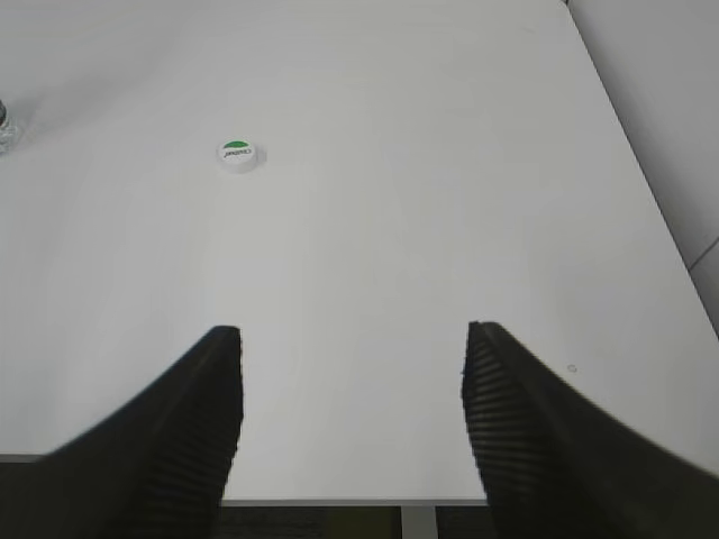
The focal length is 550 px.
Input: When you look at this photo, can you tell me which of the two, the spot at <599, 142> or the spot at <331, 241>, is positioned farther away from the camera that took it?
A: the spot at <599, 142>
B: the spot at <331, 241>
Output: A
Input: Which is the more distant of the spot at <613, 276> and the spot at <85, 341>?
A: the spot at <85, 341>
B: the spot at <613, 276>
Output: B
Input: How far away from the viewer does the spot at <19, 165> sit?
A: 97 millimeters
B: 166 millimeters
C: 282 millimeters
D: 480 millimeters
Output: D
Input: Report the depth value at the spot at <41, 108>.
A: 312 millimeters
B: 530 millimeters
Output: B
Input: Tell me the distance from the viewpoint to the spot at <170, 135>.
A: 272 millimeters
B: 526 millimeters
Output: B
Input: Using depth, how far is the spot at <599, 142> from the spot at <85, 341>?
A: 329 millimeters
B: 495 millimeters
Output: B
